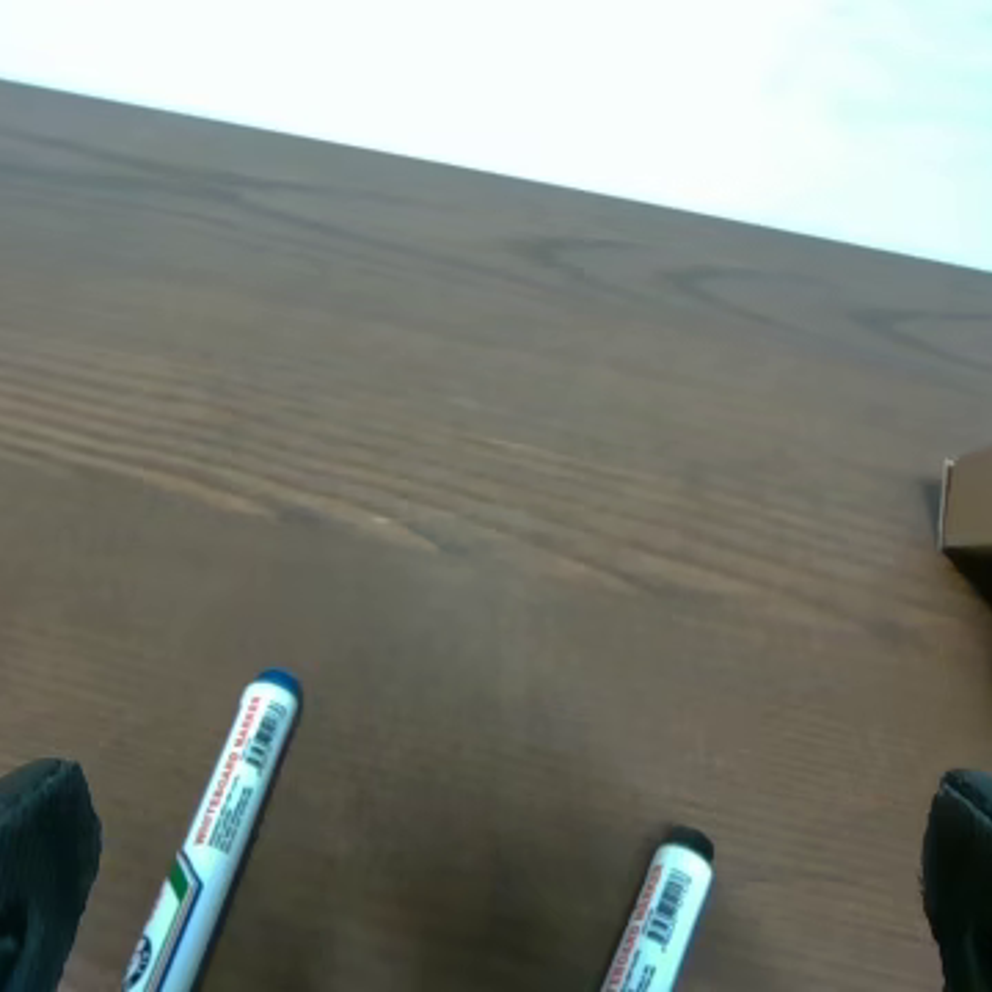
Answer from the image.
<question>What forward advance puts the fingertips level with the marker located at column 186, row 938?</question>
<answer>6.9 centimetres</answer>
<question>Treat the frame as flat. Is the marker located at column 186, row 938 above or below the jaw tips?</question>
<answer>below</answer>
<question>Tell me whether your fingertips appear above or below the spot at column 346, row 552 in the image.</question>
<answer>below</answer>
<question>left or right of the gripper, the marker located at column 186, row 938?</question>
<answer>left</answer>
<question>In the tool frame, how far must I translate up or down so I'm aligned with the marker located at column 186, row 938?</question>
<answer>11.0 centimetres down</answer>
